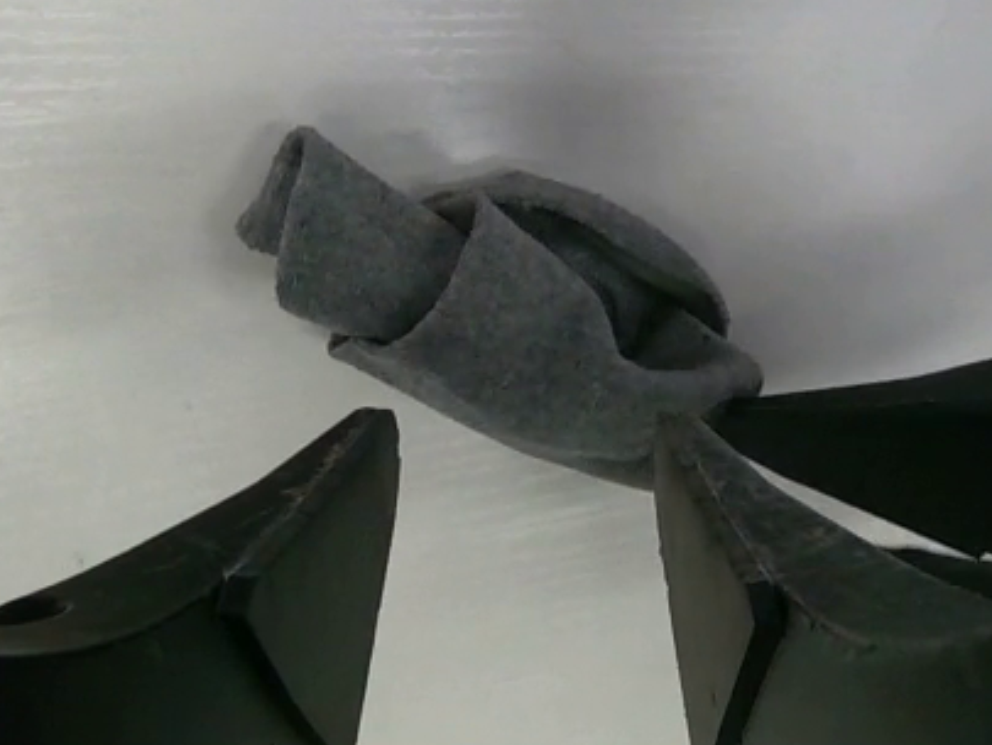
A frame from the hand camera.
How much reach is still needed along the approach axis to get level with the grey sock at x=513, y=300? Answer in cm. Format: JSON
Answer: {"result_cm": 3.2}
